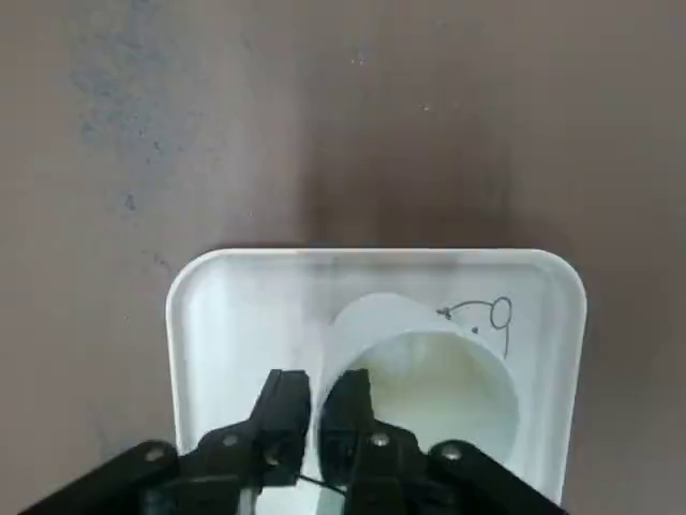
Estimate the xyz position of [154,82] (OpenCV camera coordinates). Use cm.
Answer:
(-9.2, -8.7, 19.8)

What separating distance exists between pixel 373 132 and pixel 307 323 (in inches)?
4.16

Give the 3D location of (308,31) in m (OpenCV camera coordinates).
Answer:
(-0.018, -0.110, 0.197)

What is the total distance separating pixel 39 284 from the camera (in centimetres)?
21.5

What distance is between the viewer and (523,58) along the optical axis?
204 mm

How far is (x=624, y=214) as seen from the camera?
0.223 metres

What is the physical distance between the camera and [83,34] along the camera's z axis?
192 mm

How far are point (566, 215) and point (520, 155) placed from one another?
0.042m

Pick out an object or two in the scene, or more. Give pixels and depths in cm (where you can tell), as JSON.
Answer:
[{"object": "tray", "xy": [235, 312], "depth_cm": 22.1}, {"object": "white cup", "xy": [428, 386]}]

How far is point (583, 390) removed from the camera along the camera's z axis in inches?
9.58

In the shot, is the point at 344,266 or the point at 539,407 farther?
the point at 539,407

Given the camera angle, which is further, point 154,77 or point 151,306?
point 151,306

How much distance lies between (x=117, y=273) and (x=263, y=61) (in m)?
0.131

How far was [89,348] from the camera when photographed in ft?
0.733

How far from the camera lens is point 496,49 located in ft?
0.665

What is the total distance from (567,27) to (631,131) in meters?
0.063

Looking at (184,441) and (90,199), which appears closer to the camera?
(90,199)

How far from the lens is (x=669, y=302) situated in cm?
23.4
